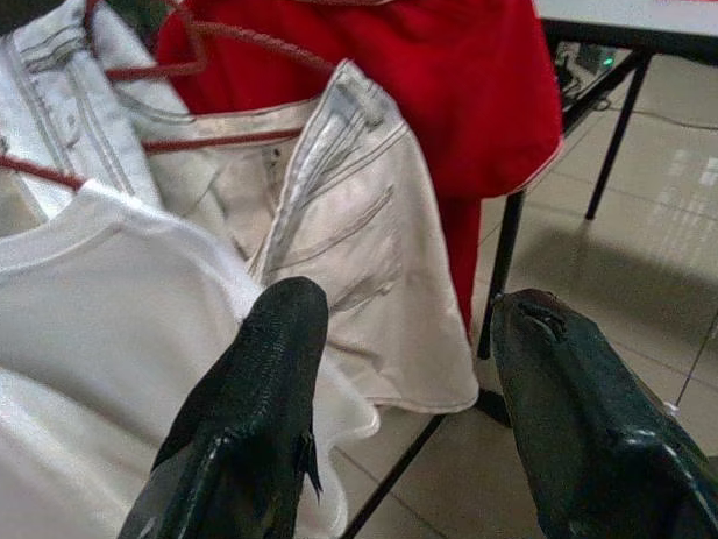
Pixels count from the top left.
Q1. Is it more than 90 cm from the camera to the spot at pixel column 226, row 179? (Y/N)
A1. N.

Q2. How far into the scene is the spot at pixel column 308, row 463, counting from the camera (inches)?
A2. 3.4 in.

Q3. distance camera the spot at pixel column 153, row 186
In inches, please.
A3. 13.2 in.

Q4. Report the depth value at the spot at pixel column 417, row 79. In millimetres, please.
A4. 425 mm.

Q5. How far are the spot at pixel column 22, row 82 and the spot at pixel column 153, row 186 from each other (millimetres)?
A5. 97 mm.

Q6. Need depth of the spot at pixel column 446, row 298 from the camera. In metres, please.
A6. 0.485 m.

